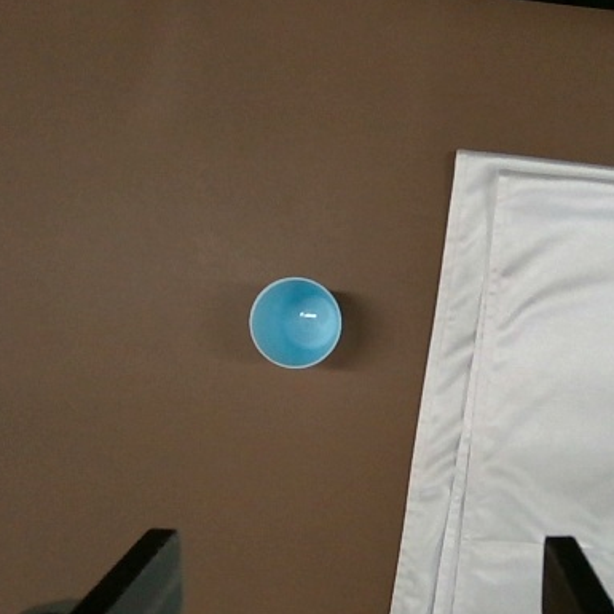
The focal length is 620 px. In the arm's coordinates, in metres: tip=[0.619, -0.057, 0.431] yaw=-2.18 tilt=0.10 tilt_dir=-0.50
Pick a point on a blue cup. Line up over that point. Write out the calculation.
Blue cup: pixel (295, 314)
Where the gripper would land: (398, 401)
Gap right in the picture ≈ -0.094 m
Gap up in the picture ≈ 0.084 m
Picture right, in the arm's axes = (cos(yaw), sin(yaw)) = (cos(-2.18), sin(-2.18)) = (-0.572, -0.820)
Picture up, in the arm's axes = (-sin(yaw), cos(yaw)) = (0.820, -0.572)
Move = gap right × picture right + gap up × picture up = -0.094 × (-0.572, -0.820) + 0.084 × (0.820, -0.572) = (0.123, 0.029) m
Goal = tip + move = (0.619, -0.057) + (0.123, 0.029) = (0.742, -0.028) m
Distance to move = √(0.123² + 0.029²) = 0.126 m
Lined up already (within 0.02 m)? 0.126 ≥ 0.02, so no
